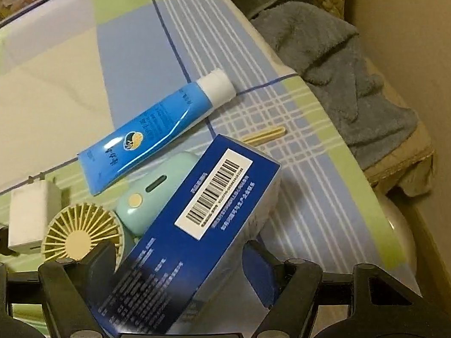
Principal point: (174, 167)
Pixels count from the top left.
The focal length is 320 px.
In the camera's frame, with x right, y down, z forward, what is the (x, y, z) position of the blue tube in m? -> [-0.059, -0.008, 0.260]
